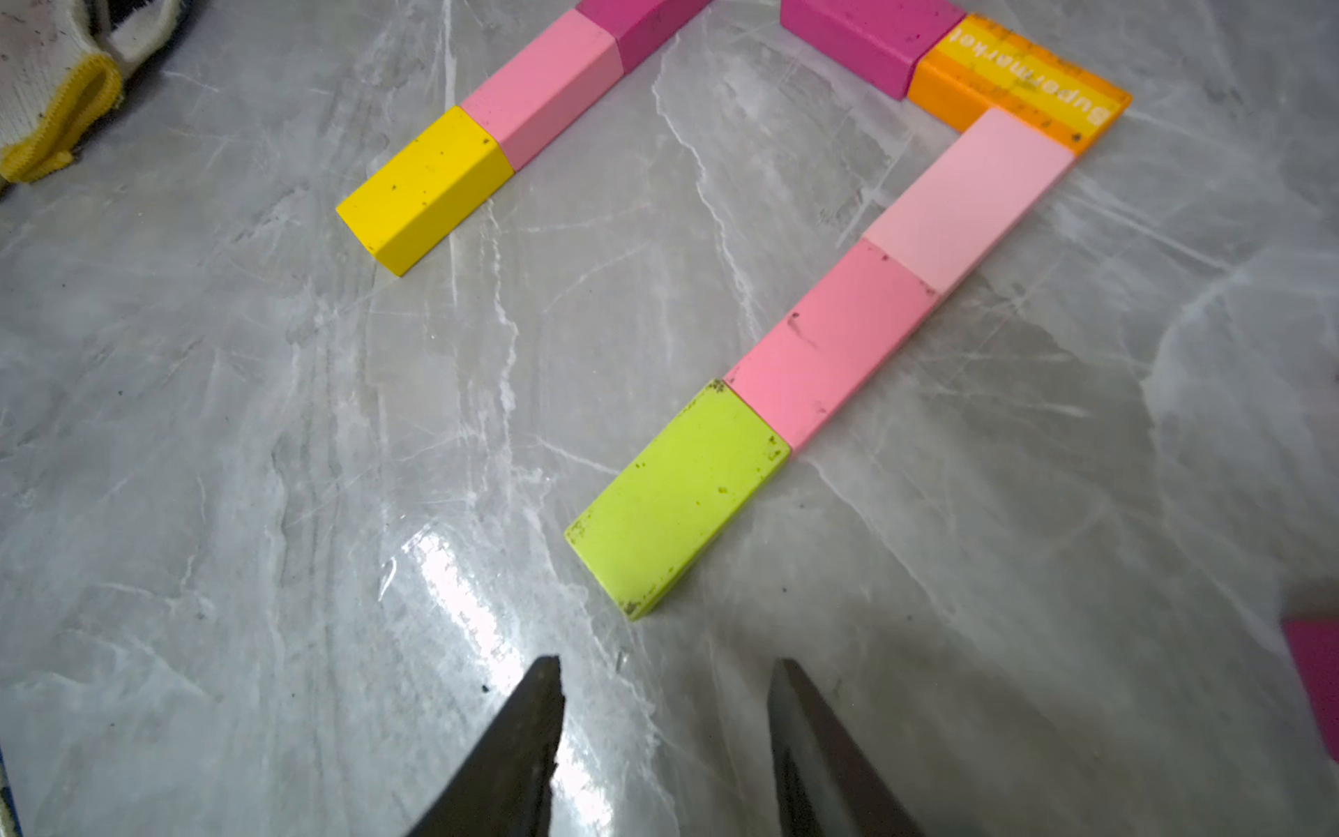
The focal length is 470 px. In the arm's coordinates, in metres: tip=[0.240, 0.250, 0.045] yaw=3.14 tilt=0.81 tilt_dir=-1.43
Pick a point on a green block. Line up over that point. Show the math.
Green block: at (677, 499)
Where the gripper would land: (687, 660)
Gap right in the picture ≈ -0.001 m
Gap up in the picture ≈ 0.039 m
Picture right, in the arm's axes = (cos(yaw), sin(yaw)) = (cos(3.14), sin(3.14)) = (-1.000, 0.002)
Picture up, in the arm's axes = (-sin(yaw), cos(yaw)) = (-0.002, -1.000)
Move = gap right · picture right + gap up · picture up = -0.001 · (-1.000, 0.002) + 0.039 · (-0.002, -1.000) = (0.001, -0.039) m
Target = tip + move = (0.240, 0.250) + (0.001, -0.039) = (0.241, 0.211) m
Distance to move = √(0.001² + (-0.039)²) = 0.039 m
Lined up already (within 0.02 m)? 0.039 ≥ 0.02, so no
